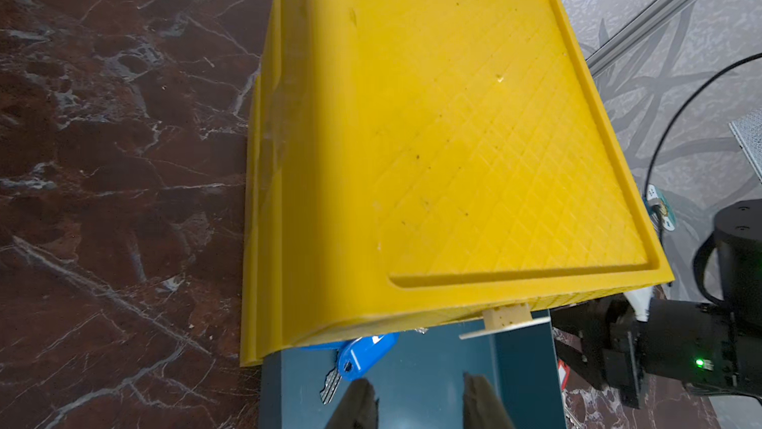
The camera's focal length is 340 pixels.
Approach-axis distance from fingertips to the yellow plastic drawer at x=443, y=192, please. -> It's 4.8 cm.
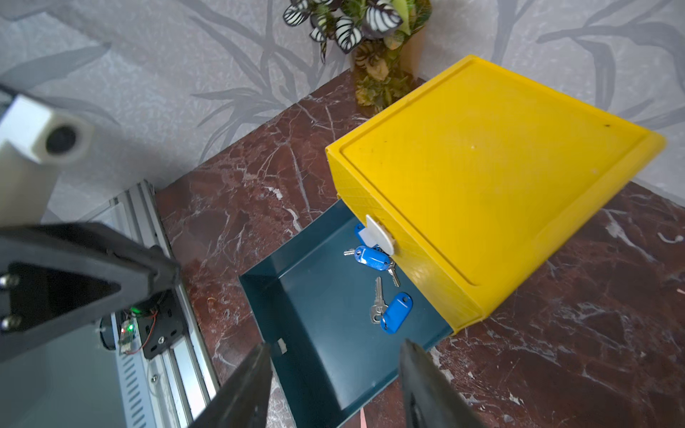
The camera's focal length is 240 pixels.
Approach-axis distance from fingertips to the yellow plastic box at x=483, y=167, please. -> It's 13.8 cm.
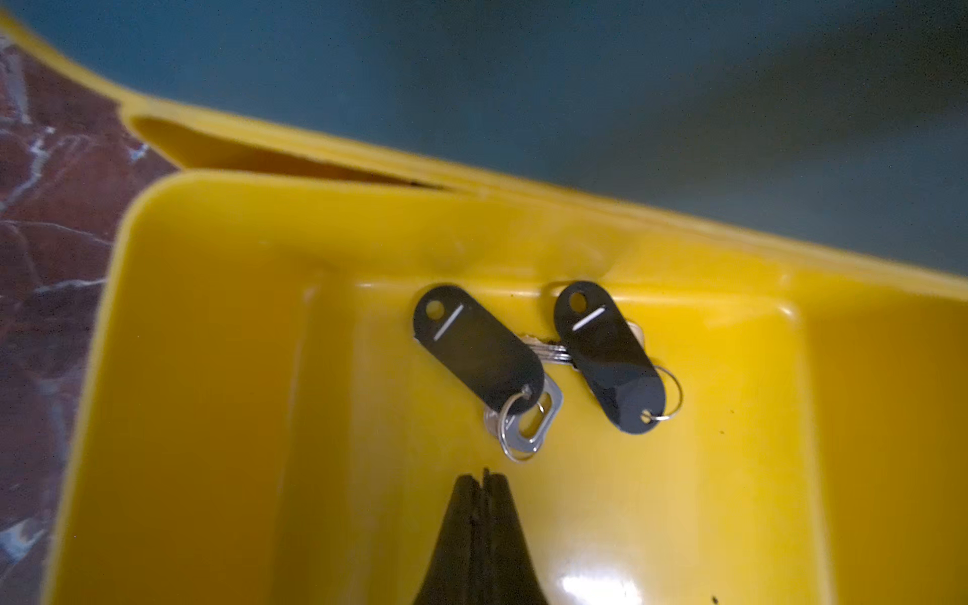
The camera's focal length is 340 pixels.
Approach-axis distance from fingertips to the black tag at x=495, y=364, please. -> It's 2.7 cm.
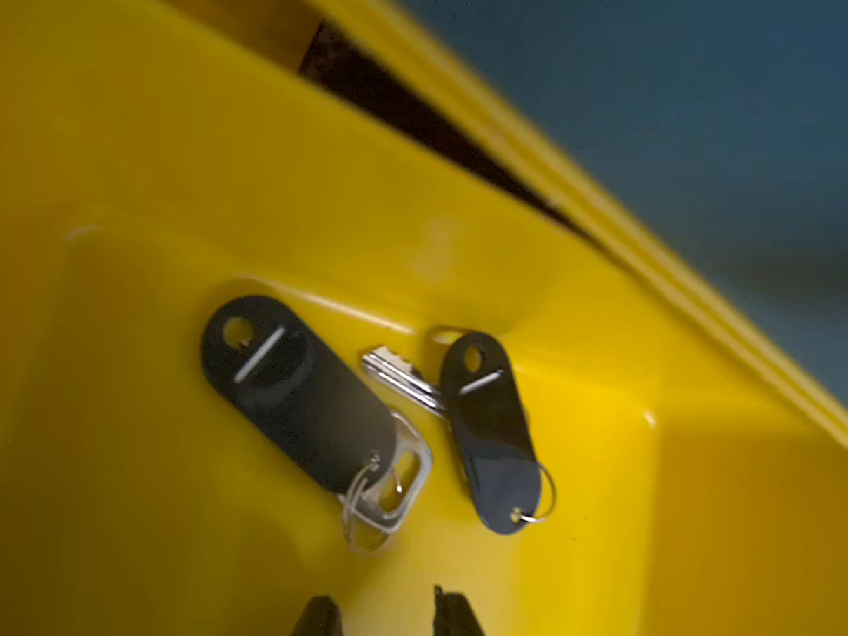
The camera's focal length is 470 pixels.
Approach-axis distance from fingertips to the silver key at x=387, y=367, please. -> It's 4.2 cm.
